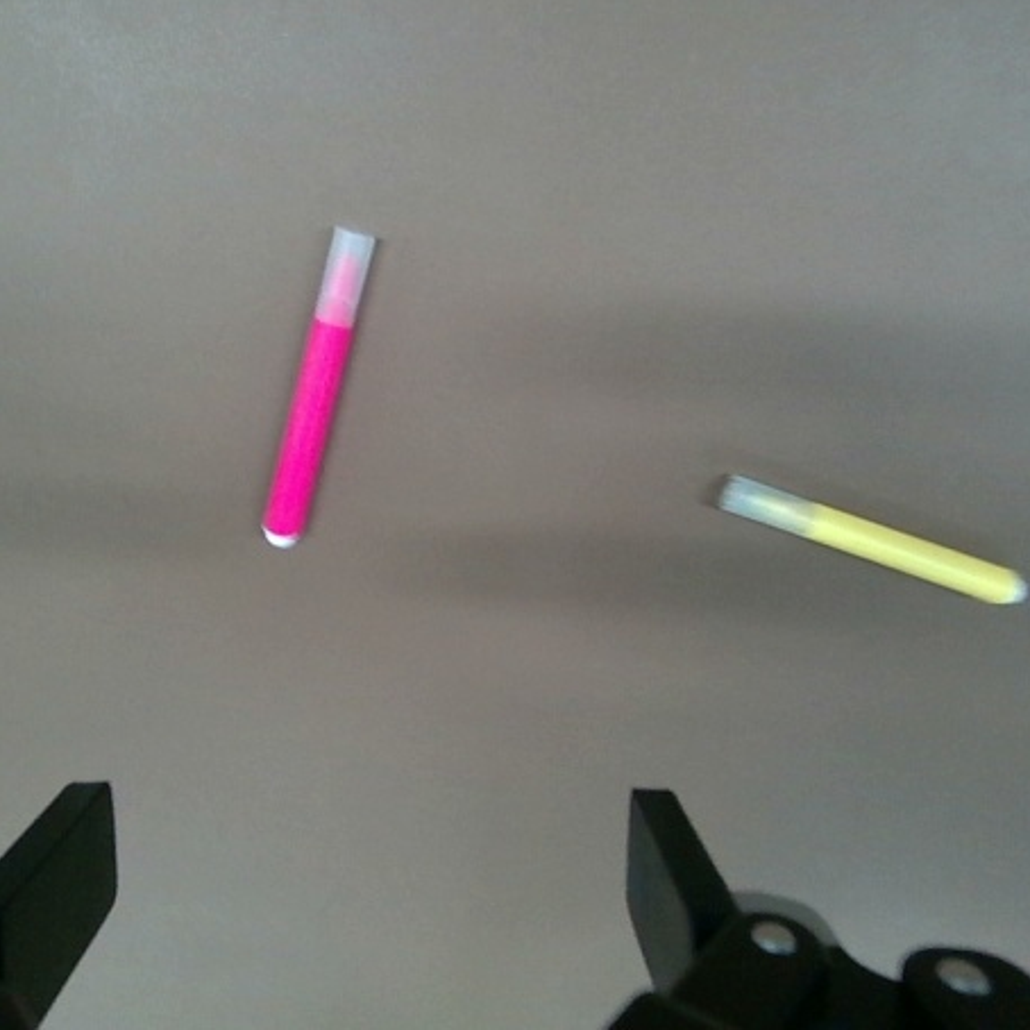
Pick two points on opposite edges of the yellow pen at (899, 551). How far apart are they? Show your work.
Actual size ≈ 13.9 cm
Edges: (718, 488), (1026, 595)
Apparent size = √((1026 - 718)² + (595 - 488)²) = 326 px
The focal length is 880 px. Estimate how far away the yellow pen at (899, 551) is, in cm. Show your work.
Distance from the camera = focal length × actual size / apparent size = 880 × 13.9 / 326 = 37.5 cm
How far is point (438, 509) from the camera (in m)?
0.374
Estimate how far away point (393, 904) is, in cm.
44.8
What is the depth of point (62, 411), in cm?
36.6
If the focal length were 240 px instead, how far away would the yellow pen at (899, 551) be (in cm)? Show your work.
Distance from the camera = focal length × actual size / apparent size = 240 × 13.9 / 326 = 10.2 cm
